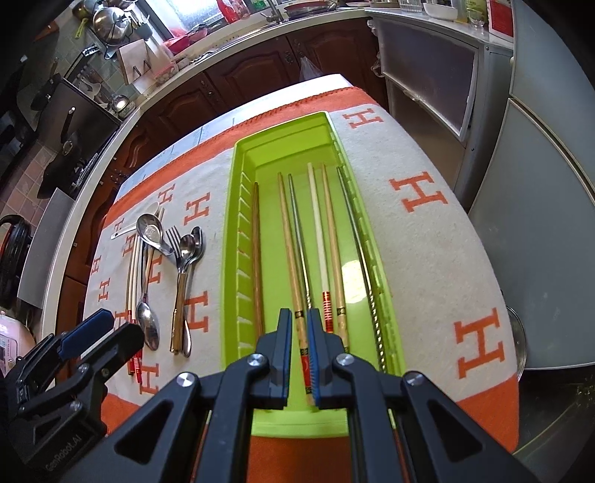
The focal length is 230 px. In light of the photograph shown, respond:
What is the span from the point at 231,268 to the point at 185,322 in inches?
3.97

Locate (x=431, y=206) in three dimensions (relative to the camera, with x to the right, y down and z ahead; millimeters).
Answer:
(125, -47, 184)

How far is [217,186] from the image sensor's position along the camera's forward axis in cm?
29.7

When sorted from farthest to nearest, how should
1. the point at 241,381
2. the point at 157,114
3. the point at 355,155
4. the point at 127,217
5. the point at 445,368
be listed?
the point at 157,114
the point at 127,217
the point at 355,155
the point at 445,368
the point at 241,381

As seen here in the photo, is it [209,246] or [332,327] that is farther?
[209,246]

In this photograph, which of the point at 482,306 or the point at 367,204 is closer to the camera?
the point at 482,306

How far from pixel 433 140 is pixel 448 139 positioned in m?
0.107

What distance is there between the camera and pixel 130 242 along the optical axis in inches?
13.15

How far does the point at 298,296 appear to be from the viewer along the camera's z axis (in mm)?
187

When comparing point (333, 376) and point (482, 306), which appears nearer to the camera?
point (333, 376)

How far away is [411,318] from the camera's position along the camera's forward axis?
6.05 inches

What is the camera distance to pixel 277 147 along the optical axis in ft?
0.854

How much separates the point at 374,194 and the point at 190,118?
101.8 centimetres

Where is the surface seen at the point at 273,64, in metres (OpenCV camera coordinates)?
(-0.101, -0.793, 0.687)

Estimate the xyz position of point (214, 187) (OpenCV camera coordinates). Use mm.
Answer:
(-121, -99, 299)

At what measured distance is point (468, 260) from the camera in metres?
0.154

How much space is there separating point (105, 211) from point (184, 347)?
636 millimetres

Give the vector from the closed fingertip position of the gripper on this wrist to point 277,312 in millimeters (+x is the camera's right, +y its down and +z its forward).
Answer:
(-19, 12, 62)

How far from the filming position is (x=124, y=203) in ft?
1.382

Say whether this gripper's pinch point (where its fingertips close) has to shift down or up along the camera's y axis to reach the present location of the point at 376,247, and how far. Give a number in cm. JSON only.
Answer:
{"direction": "up", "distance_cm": 4.2}

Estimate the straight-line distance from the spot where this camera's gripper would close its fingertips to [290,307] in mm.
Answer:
61

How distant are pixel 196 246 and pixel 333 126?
0.203 meters

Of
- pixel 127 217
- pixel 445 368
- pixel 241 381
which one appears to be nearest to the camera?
pixel 241 381

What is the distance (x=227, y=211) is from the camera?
19.8 centimetres

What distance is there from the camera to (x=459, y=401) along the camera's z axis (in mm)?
111

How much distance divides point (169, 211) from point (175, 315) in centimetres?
18.4

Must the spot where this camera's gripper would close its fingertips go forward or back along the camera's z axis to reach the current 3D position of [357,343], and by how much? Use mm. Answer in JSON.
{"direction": "forward", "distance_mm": 29}
